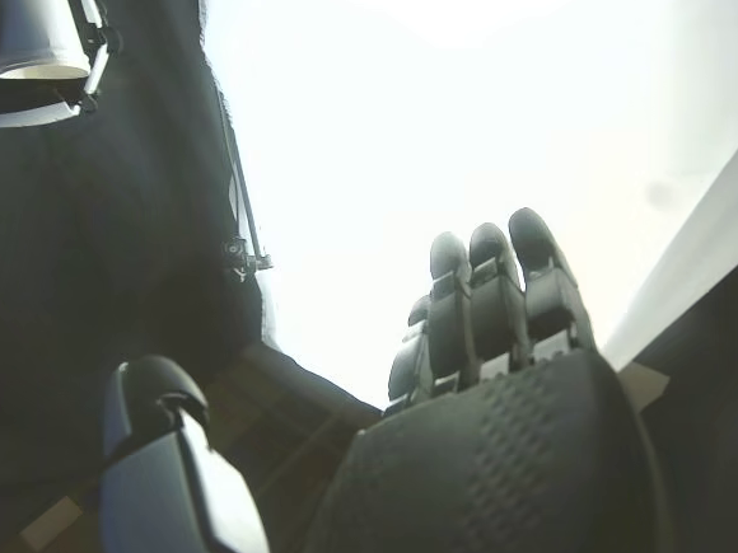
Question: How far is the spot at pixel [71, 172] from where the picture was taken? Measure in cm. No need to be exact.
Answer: 63

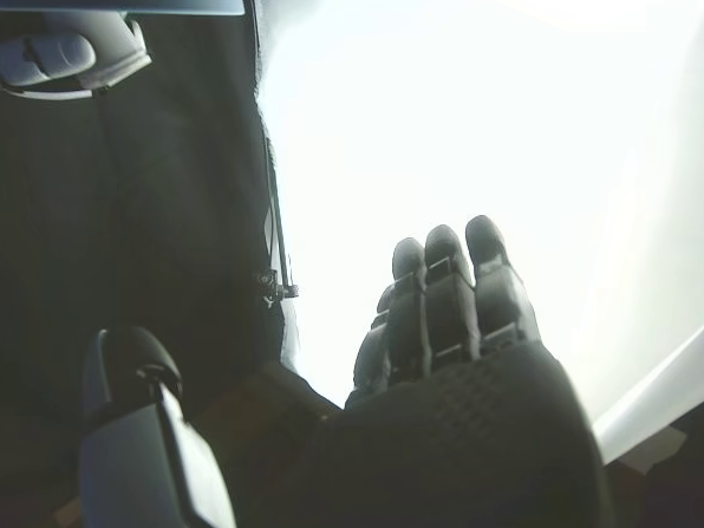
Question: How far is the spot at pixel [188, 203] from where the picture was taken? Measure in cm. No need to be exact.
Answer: 71

